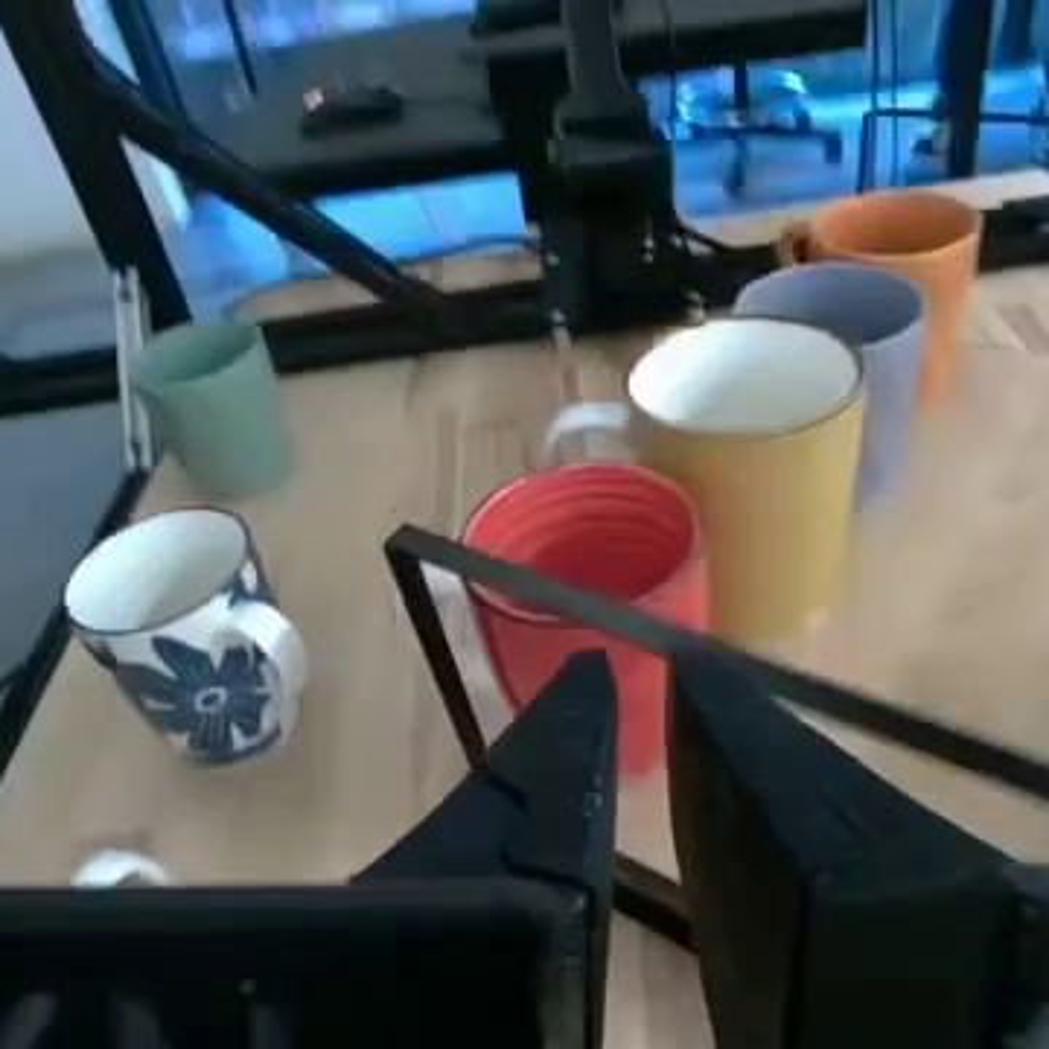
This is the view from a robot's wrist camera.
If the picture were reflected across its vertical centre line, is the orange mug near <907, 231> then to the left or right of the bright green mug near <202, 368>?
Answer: left
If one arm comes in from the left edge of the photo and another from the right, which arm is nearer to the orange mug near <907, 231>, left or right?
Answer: right
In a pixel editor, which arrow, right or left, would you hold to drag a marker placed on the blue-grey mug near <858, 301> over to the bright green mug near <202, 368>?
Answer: left
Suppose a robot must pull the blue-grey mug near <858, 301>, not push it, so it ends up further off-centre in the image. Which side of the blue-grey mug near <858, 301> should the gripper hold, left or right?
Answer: right
